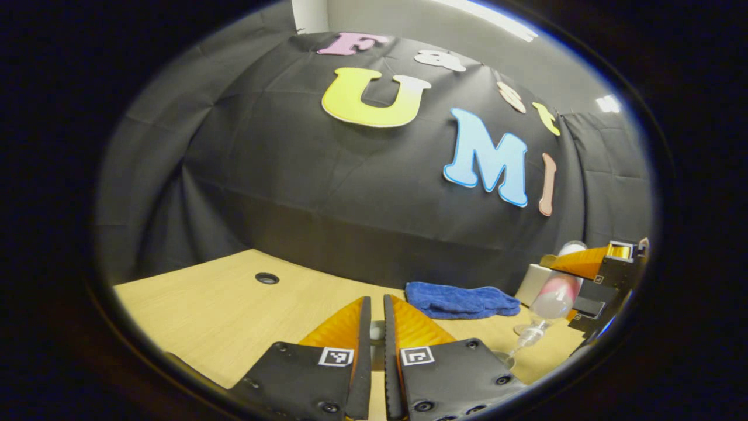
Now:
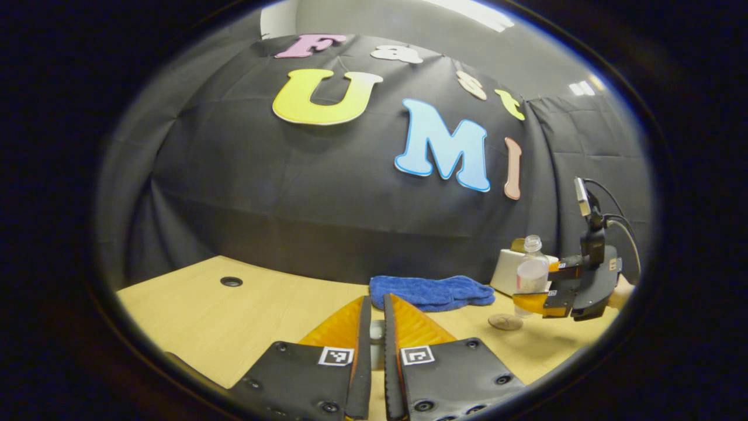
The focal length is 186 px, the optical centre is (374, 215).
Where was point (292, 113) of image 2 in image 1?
[343, 112]
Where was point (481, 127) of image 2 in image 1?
[522, 141]
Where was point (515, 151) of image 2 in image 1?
[550, 167]
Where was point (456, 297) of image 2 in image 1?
[487, 306]
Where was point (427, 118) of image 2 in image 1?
[474, 129]
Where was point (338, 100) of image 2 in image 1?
[389, 103]
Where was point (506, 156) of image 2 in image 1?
[542, 172]
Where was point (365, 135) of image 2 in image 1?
[414, 141]
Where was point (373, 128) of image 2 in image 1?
[422, 134]
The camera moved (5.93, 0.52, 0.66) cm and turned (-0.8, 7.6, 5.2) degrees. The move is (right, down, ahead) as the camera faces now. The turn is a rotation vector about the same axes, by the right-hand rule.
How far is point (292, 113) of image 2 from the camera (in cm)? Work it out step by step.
Same point in image 1: (343, 112)
Lens distortion: too large to triangulate
Depth by eye ≈ 44.2 cm
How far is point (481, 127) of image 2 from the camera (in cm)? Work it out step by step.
Same point in image 1: (522, 141)
Lens distortion: too large to triangulate
Depth by eye ≈ 58.6 cm
